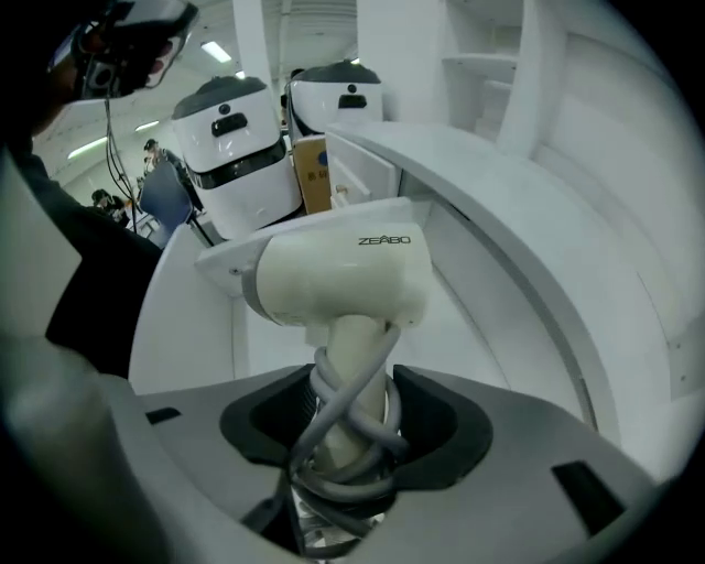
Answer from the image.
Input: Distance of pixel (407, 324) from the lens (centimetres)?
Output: 9.9 centimetres
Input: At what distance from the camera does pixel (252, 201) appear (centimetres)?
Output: 63.1 centimetres
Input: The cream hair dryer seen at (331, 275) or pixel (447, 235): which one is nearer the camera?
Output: the cream hair dryer seen at (331, 275)
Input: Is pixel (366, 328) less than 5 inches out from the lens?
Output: yes
